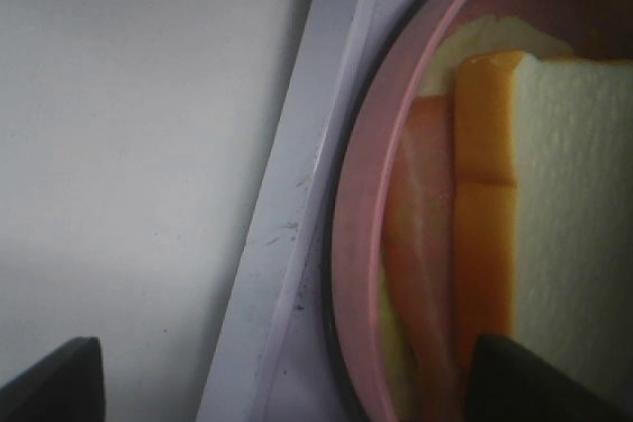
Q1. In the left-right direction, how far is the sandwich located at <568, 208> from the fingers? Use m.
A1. 0.101 meters right

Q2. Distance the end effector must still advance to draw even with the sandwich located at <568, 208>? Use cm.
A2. Approx. 8.6 centimeters

